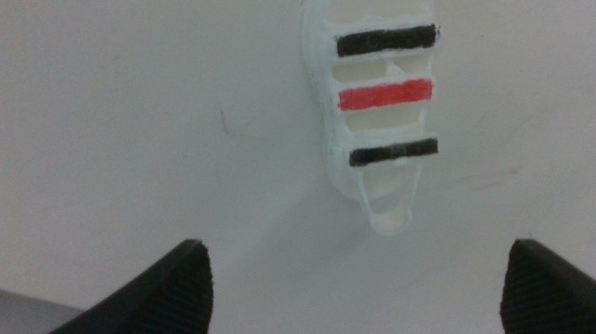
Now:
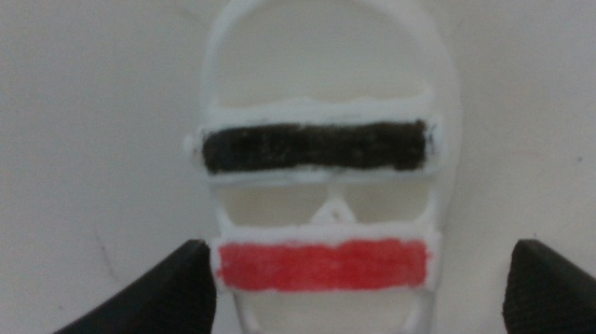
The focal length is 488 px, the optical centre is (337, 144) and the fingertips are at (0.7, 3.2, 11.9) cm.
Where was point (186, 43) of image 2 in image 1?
out of view
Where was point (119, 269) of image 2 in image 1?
[231, 126]
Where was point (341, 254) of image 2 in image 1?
[404, 87]
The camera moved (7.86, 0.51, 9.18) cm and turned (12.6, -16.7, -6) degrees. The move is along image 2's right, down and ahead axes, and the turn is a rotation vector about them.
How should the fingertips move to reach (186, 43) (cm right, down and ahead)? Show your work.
Same point in image 1: out of view, so can't triangulate
Estimated depth ≈ 10.8 cm
Right of the camera = (x − centre x) × depth / focal length = (186 − 337) × 10.8 / 488 = -3.3 cm
Down from the camera = (y − centre y) × depth / focal length = (43 − 144) × 10.8 / 488 = -2.2 cm
Offset = (right, down, depth) − fingertips = (-3.3, -2.2, 10.8) − (0.7, 3.2, 11.9) = (-4.0, -5.4, -1.1) cm
If I closed now, would that point be between the fingertips? no
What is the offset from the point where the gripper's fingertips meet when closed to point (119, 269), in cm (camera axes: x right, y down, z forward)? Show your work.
Same point in image 1: (231, 126)
Lens distortion: small
Without the rotation = (231, 126) rotated by (-12.6, 16.7, 6) degrees = (372, 231)
Shift in x = 372 − 119 = 253 px
Pixels from centre = 372 − 337 = 35 px
Depth = (focal length × move right − pixels from centre × move ahead) / shift = (488 × 7.86 − 35 × 9.18) / 253 = (3835.68 − 321.3) / 253 = 3514.38 / 253 = 13.9 cm
Right of the camera = (x − centre x) × depth / focal length = (119 − 337) × 13.9 / 488 = -6.2 cm
Down from the camera = (y − centre y) × depth / focal length = (269 − 144) × 13.9 / 488 = 3.6 cm
Offset = (right, down, depth) − fingertips = (-6.2, 3.6, 13.9) − (0.7, 3.2, 11.9) = (-6.9, 0.4, 2.0) cm
If I closed now, would that point be between the fingertips? no
